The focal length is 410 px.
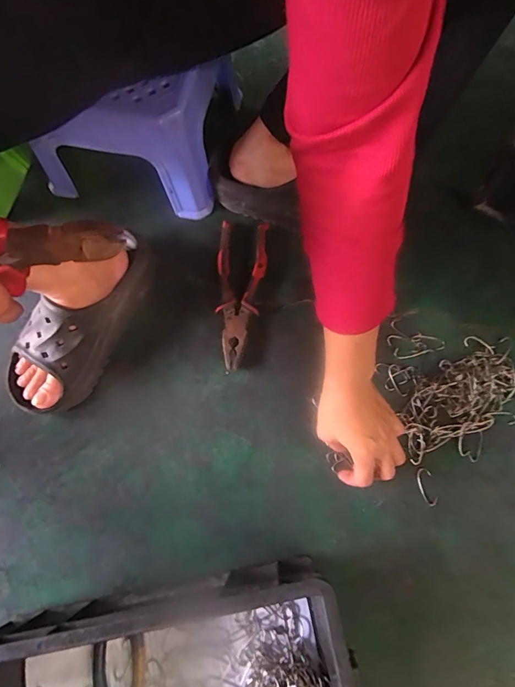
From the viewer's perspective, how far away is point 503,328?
503mm

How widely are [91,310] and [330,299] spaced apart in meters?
0.277

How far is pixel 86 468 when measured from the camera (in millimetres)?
494

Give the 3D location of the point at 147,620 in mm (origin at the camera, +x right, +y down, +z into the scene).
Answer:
(-90, 227, 336)

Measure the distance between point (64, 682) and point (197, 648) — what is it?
0.137m

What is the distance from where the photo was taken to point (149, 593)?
0.436 metres

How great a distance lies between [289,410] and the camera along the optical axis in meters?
0.490

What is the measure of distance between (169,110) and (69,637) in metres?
0.506

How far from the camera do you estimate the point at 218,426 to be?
49.6cm

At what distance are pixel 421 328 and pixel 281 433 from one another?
21.7cm

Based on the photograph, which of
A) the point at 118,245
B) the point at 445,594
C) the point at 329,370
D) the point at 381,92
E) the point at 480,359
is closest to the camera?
the point at 381,92

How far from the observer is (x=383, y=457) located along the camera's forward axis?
0.413 m

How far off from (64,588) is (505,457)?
519 millimetres

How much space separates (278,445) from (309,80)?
14.52 inches

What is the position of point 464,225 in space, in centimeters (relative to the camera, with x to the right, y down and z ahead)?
(27.7, -15.7, 54.7)

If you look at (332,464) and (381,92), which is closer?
(381,92)

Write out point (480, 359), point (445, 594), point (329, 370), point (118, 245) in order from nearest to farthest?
point (118, 245)
point (329, 370)
point (445, 594)
point (480, 359)

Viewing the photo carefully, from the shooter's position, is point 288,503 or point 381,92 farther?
point 288,503

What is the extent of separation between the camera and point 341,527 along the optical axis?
0.456 m

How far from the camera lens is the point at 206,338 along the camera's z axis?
51.7cm

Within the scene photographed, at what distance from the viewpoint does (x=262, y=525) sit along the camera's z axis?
0.462 meters

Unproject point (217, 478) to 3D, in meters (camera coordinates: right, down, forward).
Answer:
(-0.047, 0.159, 0.483)

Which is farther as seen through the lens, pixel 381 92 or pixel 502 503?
pixel 502 503
